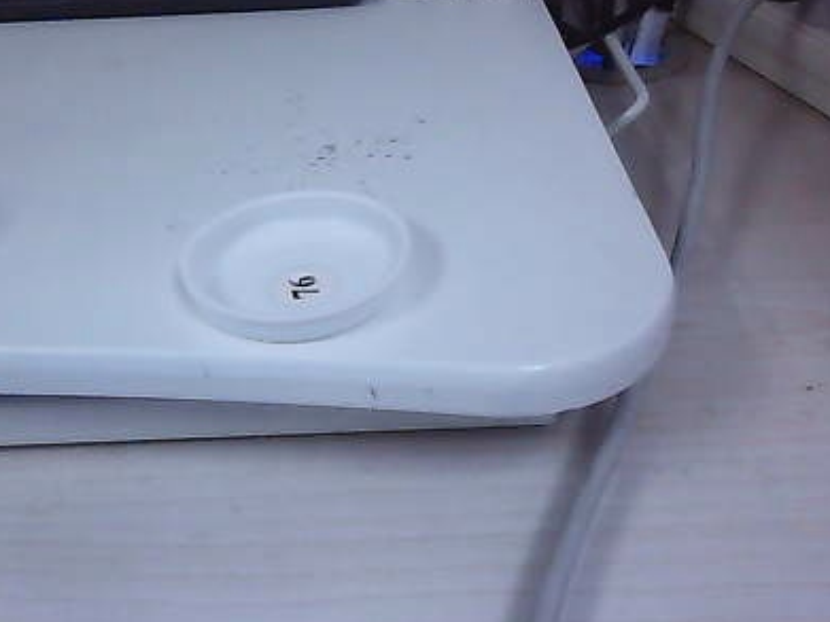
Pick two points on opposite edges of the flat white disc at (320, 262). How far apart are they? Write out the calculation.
Physical span ≈ 7.1 cm
Edges: (182, 290), (417, 243)
Apparent span = √((417 - 182)² + (290 - 243)²) = 240 px
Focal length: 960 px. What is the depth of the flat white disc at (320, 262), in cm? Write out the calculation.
Depth = focal length × physical span / apparent span = 960 × 7.1 / 240 = 28.4 cm
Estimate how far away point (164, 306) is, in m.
0.279
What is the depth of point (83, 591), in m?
0.268
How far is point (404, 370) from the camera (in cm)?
25.3
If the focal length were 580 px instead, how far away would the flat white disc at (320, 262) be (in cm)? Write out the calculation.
Depth = focal length × physical span / apparent span = 580 × 7.1 / 240 = 17.2 cm
